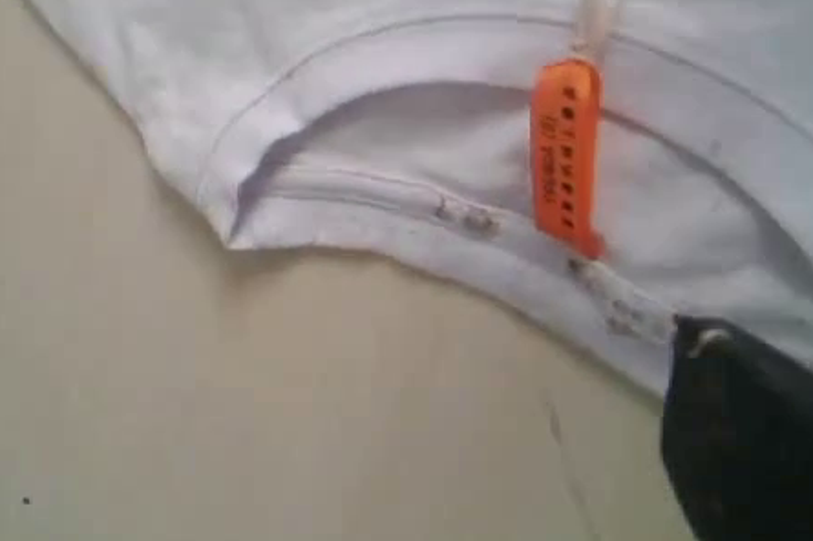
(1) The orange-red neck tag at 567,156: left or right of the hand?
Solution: right
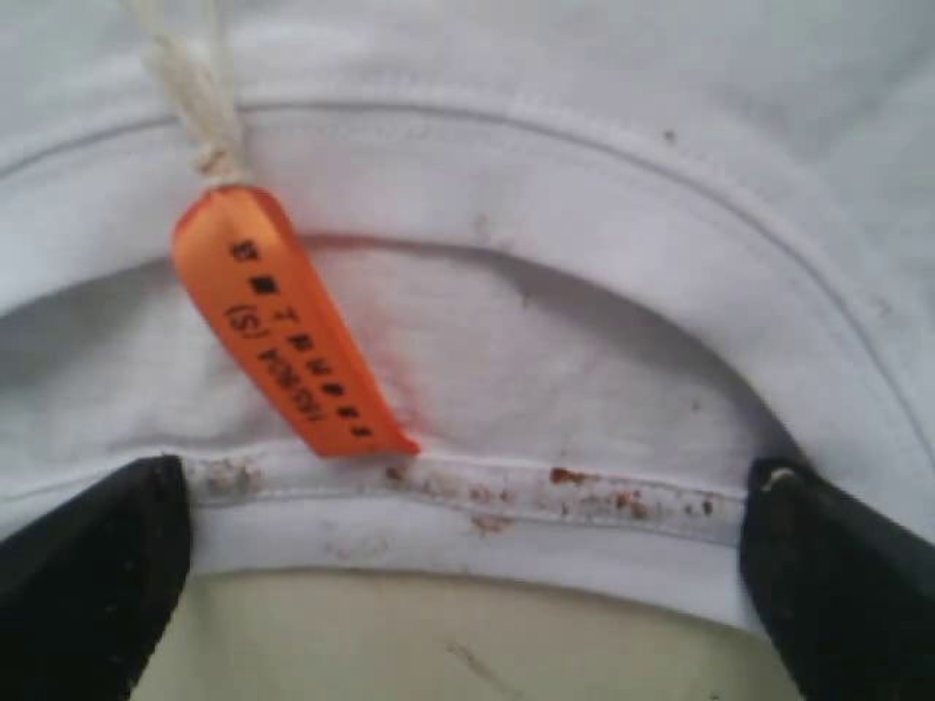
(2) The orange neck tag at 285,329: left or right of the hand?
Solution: left
